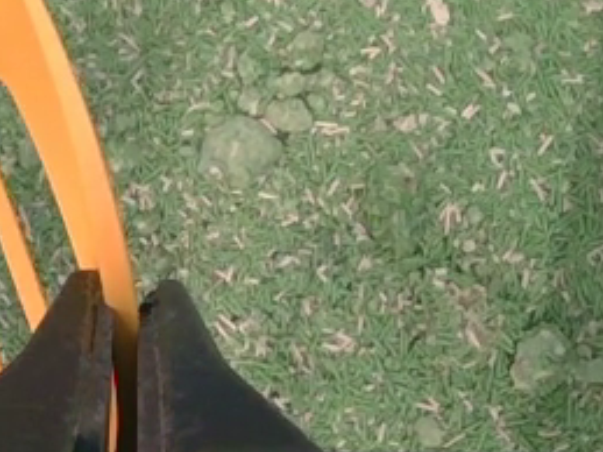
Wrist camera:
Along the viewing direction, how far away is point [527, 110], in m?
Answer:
about 0.383m
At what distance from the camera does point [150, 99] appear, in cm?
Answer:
about 37.5cm
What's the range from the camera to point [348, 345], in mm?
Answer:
about 361mm
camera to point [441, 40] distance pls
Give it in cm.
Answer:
about 38.7cm
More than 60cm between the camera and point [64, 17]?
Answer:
no
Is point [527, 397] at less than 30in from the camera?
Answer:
yes
